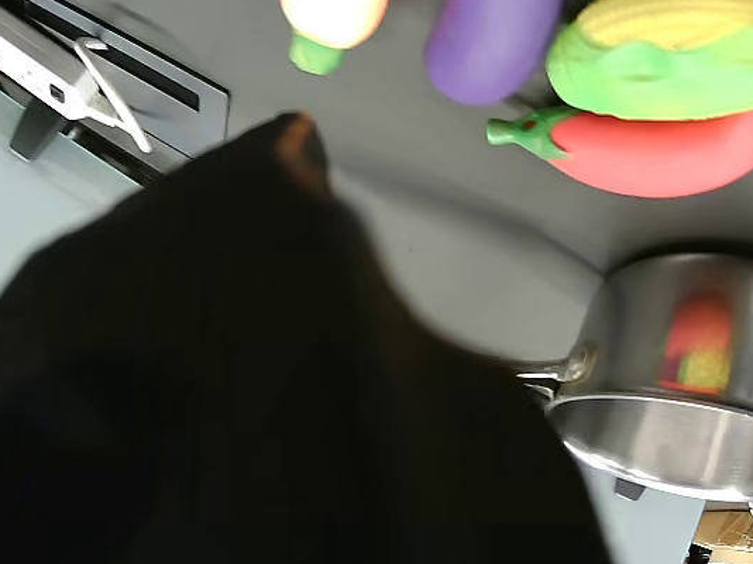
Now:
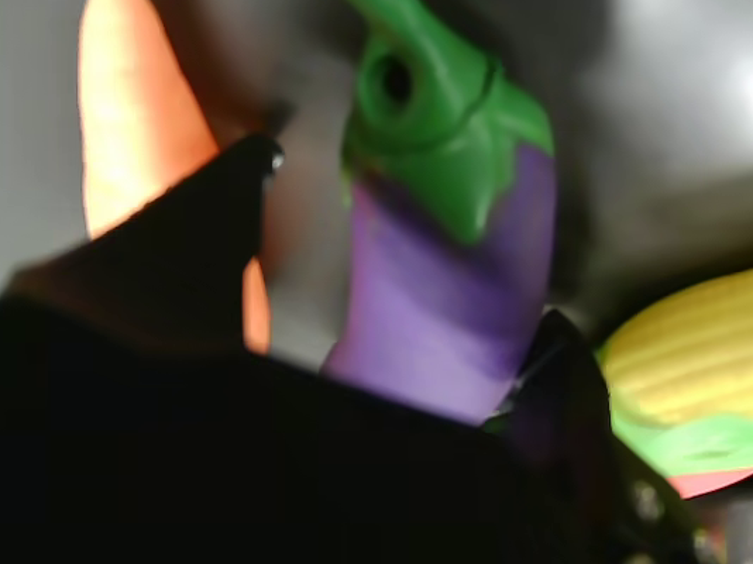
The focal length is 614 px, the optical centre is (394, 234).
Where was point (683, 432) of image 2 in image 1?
[620, 53]
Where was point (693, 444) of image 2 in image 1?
[628, 65]
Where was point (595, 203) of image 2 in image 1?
out of view
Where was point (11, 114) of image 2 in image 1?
out of view
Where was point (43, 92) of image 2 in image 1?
out of view
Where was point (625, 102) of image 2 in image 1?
out of view
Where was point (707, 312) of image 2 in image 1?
out of view
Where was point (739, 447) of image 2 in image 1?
[662, 75]
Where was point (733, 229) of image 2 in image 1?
out of view
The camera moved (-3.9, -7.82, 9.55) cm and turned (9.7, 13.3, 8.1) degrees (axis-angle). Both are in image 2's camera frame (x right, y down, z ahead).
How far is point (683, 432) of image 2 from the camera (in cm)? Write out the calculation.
In image 1: (620, 53)
Lens distortion: too large to triangulate
Depth ~ 11.4 cm
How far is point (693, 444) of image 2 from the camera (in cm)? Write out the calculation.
In image 1: (628, 65)
Lens distortion: too large to triangulate
Depth ~ 11.4 cm
